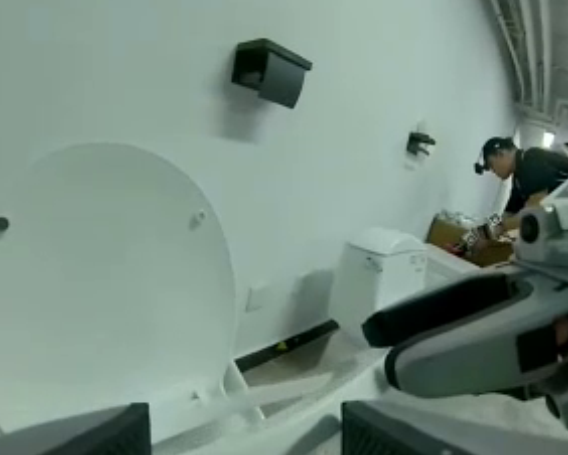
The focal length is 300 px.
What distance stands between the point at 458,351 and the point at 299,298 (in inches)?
47.01

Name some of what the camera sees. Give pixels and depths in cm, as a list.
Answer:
- lid (99, 276): 34.0 cm

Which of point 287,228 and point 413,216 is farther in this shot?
point 413,216

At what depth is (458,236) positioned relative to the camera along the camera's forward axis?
7.256 feet

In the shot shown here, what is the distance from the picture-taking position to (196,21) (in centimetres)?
62.1

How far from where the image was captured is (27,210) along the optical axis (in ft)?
0.884

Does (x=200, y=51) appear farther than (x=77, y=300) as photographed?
Yes

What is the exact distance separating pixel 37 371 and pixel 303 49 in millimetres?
1001

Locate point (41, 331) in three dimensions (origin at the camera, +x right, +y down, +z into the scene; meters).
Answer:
(-0.290, 0.119, 0.285)

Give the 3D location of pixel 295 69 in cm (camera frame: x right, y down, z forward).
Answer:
(3.3, -40.2, 74.1)

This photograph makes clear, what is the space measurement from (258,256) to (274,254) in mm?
78

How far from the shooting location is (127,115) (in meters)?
0.585

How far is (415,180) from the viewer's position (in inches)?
70.33

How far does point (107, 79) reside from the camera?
0.531 metres

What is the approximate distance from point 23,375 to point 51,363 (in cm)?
3.8

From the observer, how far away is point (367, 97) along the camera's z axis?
1186 mm

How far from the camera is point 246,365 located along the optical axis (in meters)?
1.151
